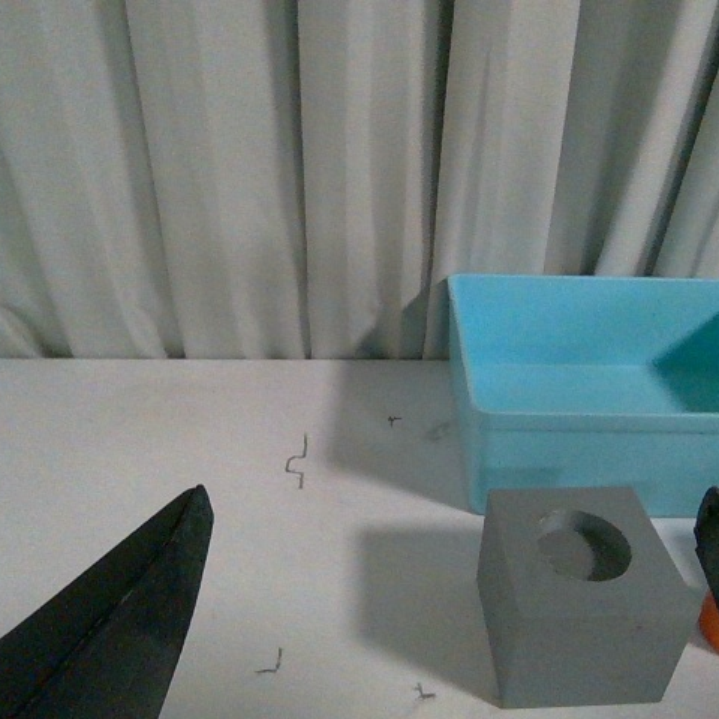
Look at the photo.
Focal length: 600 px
Q: How far left or right, up or down, and forward or back must the fingertips move to reach the round-recess cube at x=581, y=611?
1) right: 3 in, up: 7 in, forward: 4 in
2) left: 3 in, down: 7 in, forward: 4 in
3) right: 3 in, down: 7 in, forward: 4 in
4) left: 3 in, up: 7 in, forward: 4 in
A: 3
